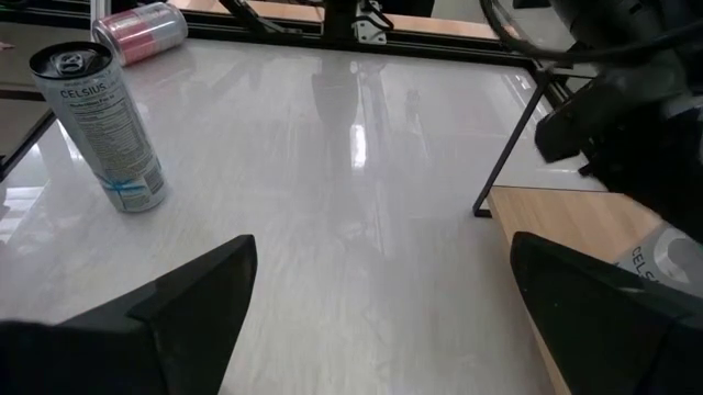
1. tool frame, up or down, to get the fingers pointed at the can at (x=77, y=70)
up
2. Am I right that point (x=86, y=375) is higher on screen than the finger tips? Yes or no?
no
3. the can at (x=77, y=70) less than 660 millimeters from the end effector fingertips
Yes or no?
yes
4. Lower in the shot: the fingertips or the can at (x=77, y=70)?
the fingertips
